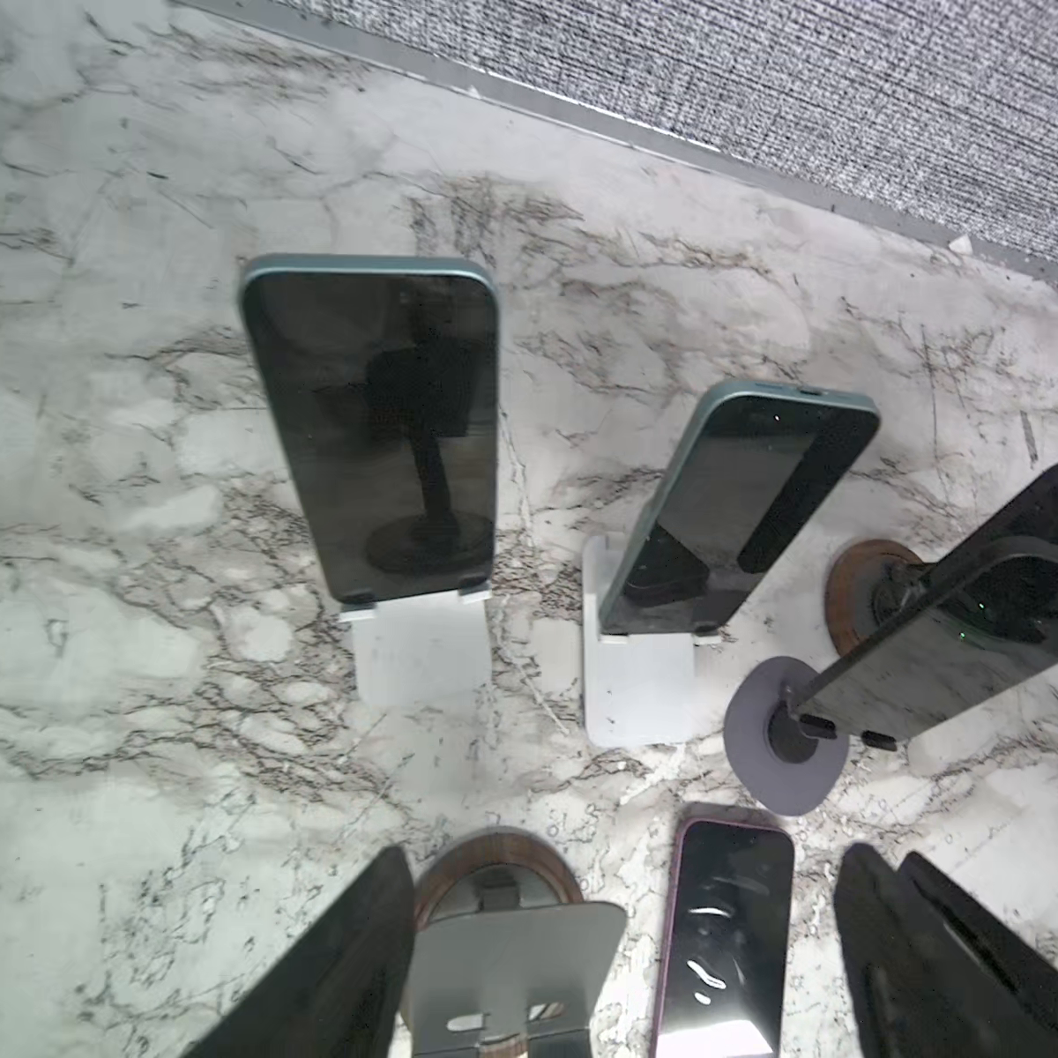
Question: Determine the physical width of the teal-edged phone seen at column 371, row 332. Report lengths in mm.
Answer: 69 millimetres

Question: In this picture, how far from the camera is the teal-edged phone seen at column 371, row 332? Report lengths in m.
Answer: 0.172 metres

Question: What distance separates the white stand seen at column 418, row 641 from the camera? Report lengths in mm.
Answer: 300 millimetres

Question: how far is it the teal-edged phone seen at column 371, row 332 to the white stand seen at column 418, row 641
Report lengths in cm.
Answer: 16.8 centimetres

